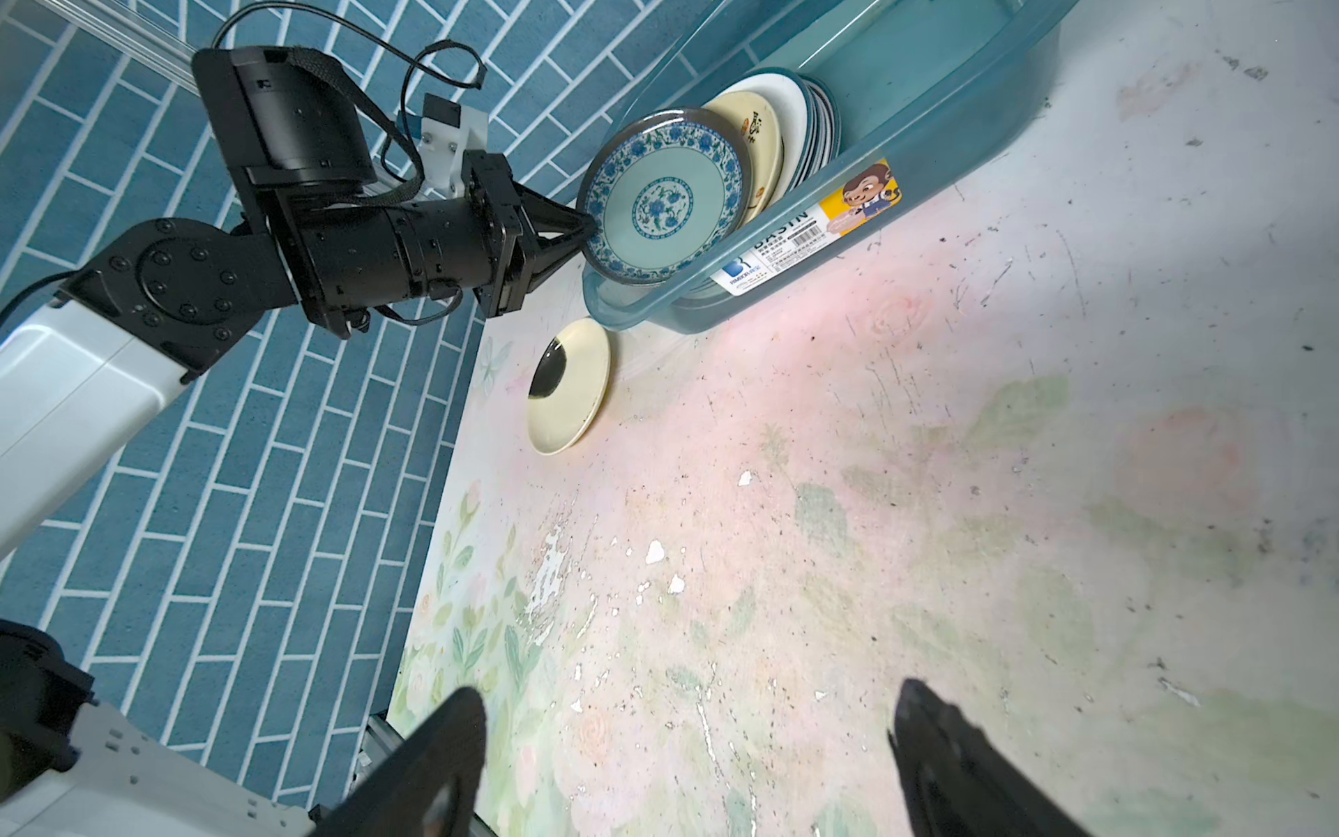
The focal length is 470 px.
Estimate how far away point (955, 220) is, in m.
0.29
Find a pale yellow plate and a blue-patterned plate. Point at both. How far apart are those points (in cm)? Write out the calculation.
Pale yellow plate: at (741, 106), depth ≈ 38.5 cm
Blue-patterned plate: at (667, 184), depth ≈ 37.6 cm
Gap in the image plane ≈ 8.9 cm
Depth gap = 38.5 - 37.6 = 0.9 cm
Straight-line distance = sqrt(gap in the image plane^2 + depth gap^2) = sqrt(8.9^2 + 0.9^2) = 8.9 cm
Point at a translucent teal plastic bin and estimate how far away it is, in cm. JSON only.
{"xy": [927, 50], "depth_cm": 34.2}
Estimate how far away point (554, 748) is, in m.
0.41
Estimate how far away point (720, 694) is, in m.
0.32
